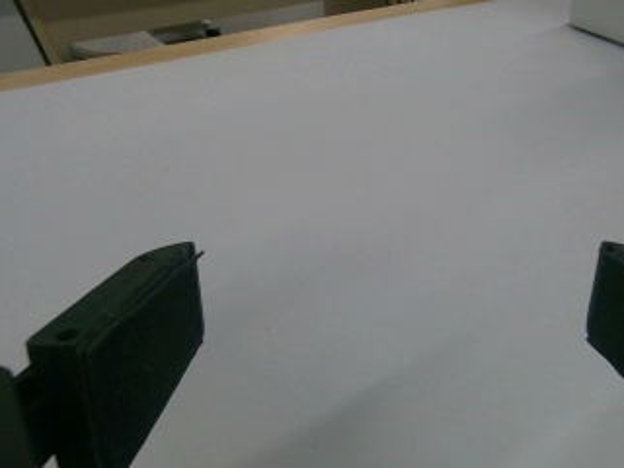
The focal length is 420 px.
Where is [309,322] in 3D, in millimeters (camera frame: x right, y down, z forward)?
(-1, 36, 172)

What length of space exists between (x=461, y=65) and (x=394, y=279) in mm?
242

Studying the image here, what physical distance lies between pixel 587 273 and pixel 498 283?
4.3 centimetres

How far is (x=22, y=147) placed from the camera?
0.276 m

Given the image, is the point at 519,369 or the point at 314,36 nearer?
the point at 519,369

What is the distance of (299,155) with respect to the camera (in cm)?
25.8

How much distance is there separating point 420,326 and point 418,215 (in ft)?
0.221

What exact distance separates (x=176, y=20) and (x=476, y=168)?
1.319m

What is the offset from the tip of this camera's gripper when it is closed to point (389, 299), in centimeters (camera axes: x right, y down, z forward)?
(1.3, 2.0, 6.5)

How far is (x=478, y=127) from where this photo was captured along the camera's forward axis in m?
0.272

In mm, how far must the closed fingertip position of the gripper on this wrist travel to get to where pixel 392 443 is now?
66

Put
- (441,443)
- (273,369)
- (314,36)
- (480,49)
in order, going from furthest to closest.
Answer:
(314,36) → (480,49) → (273,369) → (441,443)

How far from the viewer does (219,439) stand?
0.141m

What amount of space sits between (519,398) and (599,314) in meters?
0.072

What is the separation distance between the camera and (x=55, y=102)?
0.319 m

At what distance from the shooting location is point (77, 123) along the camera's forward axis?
0.967ft

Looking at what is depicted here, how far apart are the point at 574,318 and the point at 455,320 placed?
0.050m

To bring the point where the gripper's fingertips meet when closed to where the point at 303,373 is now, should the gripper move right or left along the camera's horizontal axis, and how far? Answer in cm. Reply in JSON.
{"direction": "left", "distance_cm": 2.3}

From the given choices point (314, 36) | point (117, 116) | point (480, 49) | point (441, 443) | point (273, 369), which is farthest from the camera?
point (314, 36)

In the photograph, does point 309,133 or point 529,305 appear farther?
point 309,133

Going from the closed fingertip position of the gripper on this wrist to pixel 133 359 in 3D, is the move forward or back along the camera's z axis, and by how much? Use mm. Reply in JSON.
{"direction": "back", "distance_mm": 42}

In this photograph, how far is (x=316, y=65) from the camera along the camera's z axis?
35.1 cm

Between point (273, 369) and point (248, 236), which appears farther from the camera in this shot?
point (248, 236)

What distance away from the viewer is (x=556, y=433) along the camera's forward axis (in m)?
0.134

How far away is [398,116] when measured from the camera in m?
0.287

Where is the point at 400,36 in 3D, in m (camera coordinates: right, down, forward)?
(0.084, -0.188, 0.394)

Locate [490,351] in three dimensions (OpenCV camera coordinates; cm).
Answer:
(6.9, 4.5, 15.7)
